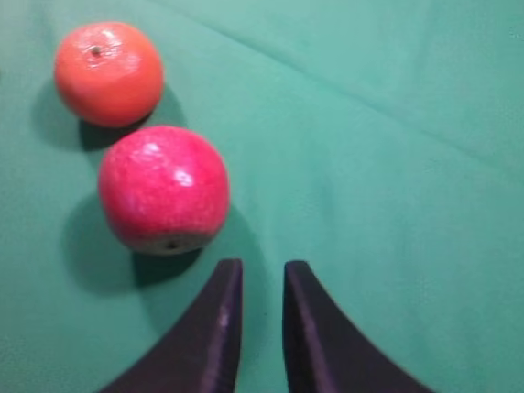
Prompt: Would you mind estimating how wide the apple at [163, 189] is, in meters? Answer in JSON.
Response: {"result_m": 0.075}

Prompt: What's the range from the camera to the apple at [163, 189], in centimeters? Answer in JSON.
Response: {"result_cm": 24.5}

